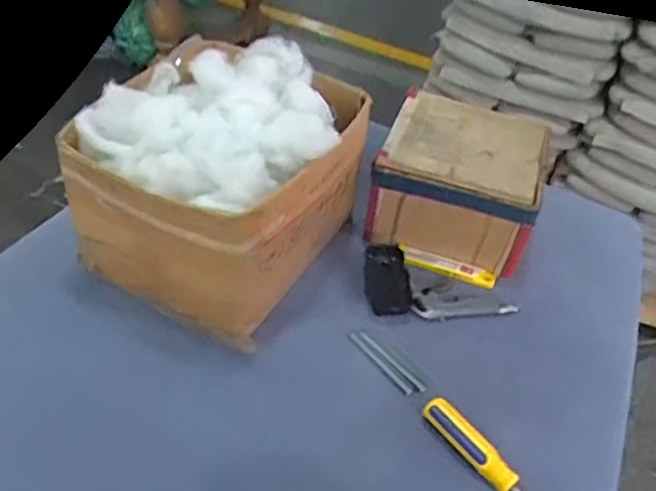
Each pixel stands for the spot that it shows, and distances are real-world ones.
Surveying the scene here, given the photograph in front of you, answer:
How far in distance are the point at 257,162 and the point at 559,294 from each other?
17.11 inches

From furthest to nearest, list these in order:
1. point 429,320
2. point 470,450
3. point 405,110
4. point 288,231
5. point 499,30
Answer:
point 499,30 → point 405,110 → point 429,320 → point 288,231 → point 470,450

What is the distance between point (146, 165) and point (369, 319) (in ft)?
1.054

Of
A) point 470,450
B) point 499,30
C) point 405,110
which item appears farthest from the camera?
point 499,30

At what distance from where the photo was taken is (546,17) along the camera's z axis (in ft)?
4.620

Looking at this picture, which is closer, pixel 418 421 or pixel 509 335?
pixel 418 421

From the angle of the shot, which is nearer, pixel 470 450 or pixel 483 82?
pixel 470 450

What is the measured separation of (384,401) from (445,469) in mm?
97

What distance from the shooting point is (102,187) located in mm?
674

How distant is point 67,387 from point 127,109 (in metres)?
0.305

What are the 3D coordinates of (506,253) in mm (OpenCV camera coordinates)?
(232, 10, 840)

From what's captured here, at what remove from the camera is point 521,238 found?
833mm

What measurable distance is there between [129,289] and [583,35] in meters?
1.057

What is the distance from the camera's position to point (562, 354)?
816 mm

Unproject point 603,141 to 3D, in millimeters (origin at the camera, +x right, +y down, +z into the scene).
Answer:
(710, -269, 1669)

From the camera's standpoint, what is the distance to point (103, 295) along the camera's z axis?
2.570ft

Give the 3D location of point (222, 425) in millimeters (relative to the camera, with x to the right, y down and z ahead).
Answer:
(-107, 182, 656)

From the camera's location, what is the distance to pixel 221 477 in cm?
61.8

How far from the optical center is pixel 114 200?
26.64 inches

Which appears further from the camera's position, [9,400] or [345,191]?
[345,191]

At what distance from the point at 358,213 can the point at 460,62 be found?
89.9 cm

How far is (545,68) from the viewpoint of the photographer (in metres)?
1.482

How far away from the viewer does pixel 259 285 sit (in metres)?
0.696
